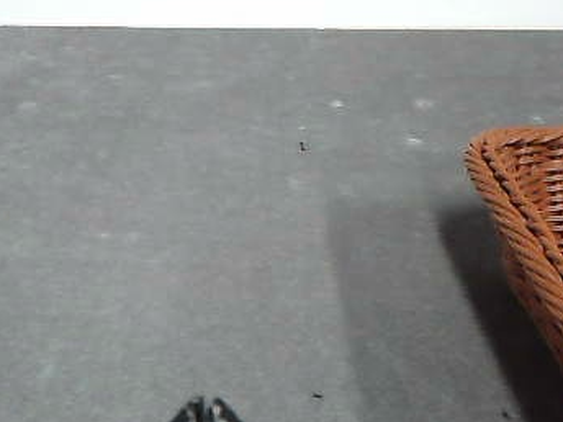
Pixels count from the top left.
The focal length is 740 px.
Seen from the camera, the surface at (195, 229) lies at a depth of 40.6 cm.
The surface at (69, 368) lies at roughly 30.1 cm from the camera.
The photo places the surface at (20, 157) at a depth of 47.5 cm.
The camera depth at the surface at (166, 8) is 72.2 cm.
The surface at (396, 7) is at a depth of 73.4 cm.
